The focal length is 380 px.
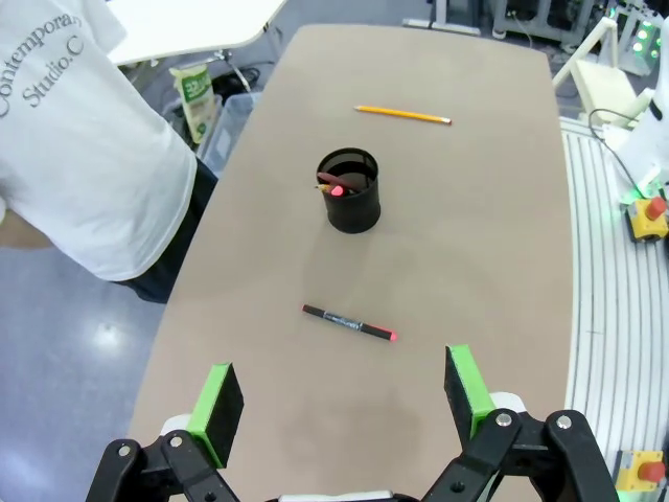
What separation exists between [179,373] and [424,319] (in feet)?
1.195

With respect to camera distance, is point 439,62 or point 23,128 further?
point 439,62

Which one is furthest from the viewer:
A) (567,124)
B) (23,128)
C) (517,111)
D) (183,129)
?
(183,129)

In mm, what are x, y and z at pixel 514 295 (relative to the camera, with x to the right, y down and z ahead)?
(253, 52, 498)

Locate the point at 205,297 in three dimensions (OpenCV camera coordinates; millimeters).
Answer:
(-201, 60, 559)

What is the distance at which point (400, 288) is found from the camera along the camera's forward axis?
52.6 centimetres

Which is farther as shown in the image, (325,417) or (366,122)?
(366,122)

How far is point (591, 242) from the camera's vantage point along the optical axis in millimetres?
648

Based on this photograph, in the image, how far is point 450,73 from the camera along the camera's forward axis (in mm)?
692

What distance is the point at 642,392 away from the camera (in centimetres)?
51.1

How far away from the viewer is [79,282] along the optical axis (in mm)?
1761

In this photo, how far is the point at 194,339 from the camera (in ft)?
1.750

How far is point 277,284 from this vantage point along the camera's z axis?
553 millimetres

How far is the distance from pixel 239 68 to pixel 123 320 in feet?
5.529

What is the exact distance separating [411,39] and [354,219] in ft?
1.690

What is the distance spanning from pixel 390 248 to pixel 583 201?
0.478m

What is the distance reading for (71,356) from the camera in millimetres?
1594

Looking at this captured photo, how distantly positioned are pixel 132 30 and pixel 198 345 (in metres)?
1.160

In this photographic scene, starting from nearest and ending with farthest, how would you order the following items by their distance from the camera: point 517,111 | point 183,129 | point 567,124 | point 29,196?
point 29,196, point 517,111, point 567,124, point 183,129

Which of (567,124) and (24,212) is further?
(567,124)

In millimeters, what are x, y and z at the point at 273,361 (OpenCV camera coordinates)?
(-87, 142, 507)

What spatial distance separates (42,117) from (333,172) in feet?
1.529

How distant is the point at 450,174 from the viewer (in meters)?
0.593
